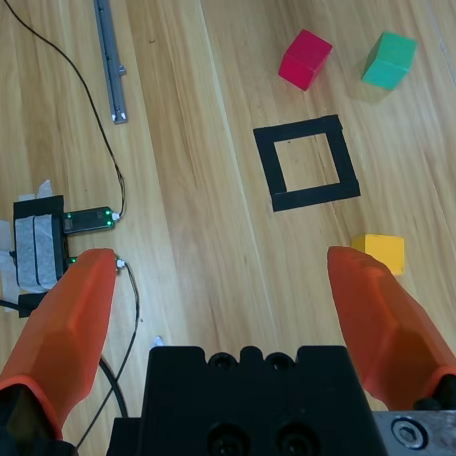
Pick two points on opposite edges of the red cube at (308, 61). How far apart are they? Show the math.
True size ≈ 4.1 cm
Edges: (288, 50), (320, 69)
Size in pixels = √((320 − 288)² + (69 − 50)²) = 37 px
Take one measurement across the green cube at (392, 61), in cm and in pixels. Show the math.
True size ≈ 4.6 cm
Edges: (370, 54), (410, 67)
Size in pixels = √((410 − 370)² + (67 − 54)²) = 42 px
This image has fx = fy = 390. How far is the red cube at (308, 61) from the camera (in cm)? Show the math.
Depth = focal length × true size ÷ size in pixels = 390 × 4.1 ÷ 37 = 43.2 cm
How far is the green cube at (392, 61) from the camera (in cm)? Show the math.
Depth = focal length × true size ÷ size in pixels = 390 × 4.6 ÷ 42 = 42.7 cm
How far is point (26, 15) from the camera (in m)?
0.479
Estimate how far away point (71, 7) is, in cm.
48.2
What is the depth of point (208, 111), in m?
0.459
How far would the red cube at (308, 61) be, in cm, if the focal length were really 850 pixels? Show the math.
Depth = focal length × true size ÷ size in pixels = 850 × 4.1 ÷ 37 = 94.2 cm
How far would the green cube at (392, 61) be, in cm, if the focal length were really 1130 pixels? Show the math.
Depth = focal length × true size ÷ size in pixels = 1130 × 4.6 ÷ 42 = 123.8 cm
